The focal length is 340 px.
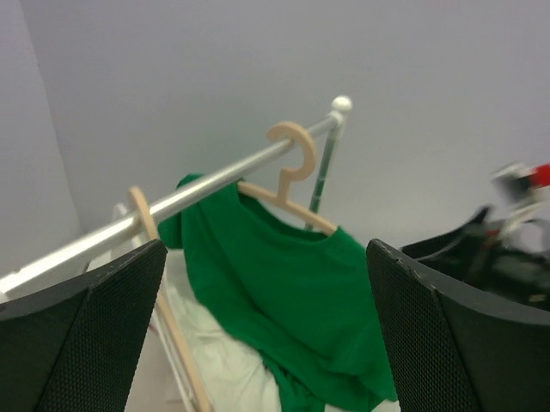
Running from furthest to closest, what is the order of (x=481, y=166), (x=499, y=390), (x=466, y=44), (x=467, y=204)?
1. (x=467, y=204)
2. (x=481, y=166)
3. (x=466, y=44)
4. (x=499, y=390)

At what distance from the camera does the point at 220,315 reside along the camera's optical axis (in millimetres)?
598

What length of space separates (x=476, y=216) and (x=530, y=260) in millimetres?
91

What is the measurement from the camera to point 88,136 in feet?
2.145

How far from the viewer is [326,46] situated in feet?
1.971

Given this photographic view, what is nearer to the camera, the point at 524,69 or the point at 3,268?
the point at 3,268

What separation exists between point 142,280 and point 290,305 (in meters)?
0.452

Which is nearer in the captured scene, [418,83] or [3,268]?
[3,268]

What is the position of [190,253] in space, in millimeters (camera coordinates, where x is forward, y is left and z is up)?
(618, 166, -83)

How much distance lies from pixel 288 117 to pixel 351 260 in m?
0.349

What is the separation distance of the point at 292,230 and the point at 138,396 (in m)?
0.372

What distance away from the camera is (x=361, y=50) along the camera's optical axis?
611 mm

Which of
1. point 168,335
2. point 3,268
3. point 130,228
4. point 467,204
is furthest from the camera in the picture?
point 467,204

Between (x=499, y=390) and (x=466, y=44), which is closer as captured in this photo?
(x=499, y=390)

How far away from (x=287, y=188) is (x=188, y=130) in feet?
1.011

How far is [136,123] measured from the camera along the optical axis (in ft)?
2.128

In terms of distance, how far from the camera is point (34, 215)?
59.1 centimetres

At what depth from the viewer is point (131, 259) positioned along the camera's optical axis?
0.114 metres

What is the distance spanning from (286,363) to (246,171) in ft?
1.213

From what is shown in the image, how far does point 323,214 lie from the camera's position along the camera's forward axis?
2.780 feet

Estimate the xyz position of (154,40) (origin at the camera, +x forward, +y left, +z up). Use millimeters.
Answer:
(564, 214, 285)

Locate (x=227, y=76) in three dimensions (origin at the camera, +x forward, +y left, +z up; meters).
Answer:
(0.613, 0.098, 0.242)

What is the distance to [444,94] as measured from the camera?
26.82 inches
